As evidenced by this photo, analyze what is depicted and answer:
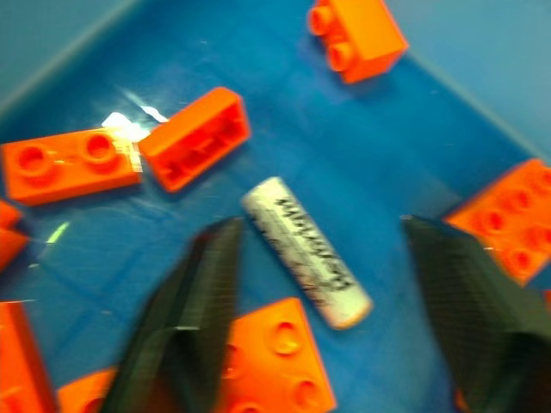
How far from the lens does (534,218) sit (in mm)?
119

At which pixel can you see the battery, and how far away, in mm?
(306, 252), 110 mm

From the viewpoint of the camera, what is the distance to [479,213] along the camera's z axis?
0.12 metres

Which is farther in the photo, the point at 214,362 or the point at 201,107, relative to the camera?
the point at 201,107

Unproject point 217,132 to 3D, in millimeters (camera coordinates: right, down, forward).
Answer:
(-19, -25, 117)

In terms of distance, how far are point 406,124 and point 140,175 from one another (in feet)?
0.35

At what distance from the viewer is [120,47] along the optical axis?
0.12m

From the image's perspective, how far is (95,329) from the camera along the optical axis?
10.0 cm

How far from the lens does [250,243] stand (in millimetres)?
118

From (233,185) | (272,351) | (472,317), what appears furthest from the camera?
(233,185)

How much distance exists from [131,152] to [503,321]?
109mm

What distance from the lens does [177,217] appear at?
0.374 ft

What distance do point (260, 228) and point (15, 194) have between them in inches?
2.91

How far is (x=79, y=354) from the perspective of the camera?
0.321 ft

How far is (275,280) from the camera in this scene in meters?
0.12

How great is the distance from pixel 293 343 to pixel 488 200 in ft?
0.28

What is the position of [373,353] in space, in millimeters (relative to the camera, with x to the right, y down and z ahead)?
(35, 50, 114)

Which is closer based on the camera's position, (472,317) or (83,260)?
(472,317)
